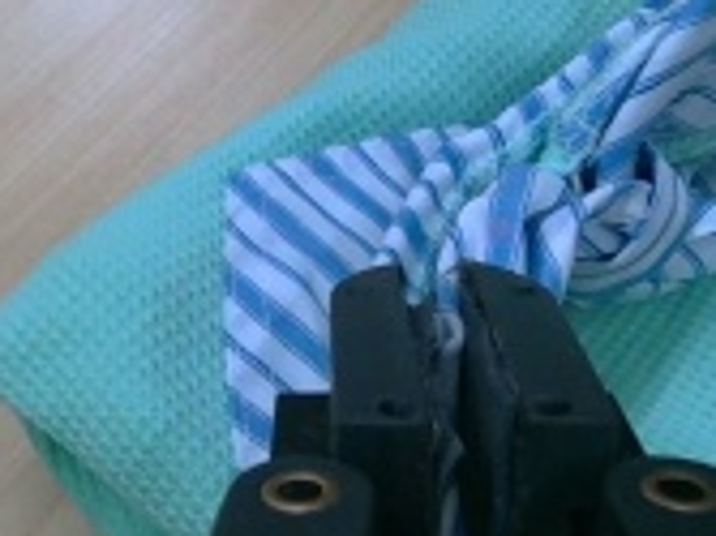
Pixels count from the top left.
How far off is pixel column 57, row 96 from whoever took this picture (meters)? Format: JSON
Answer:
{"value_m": 0.221}
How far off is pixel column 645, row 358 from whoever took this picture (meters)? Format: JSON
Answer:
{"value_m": 0.166}
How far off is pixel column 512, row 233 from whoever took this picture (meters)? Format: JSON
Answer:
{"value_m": 0.130}
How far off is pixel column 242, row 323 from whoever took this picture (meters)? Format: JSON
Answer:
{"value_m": 0.147}
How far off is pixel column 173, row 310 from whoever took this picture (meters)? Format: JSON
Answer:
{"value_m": 0.157}
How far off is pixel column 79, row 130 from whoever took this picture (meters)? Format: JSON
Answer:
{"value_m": 0.214}
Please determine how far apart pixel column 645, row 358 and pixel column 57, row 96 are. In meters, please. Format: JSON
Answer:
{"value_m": 0.146}
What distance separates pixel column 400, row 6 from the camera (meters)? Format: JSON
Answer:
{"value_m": 0.223}
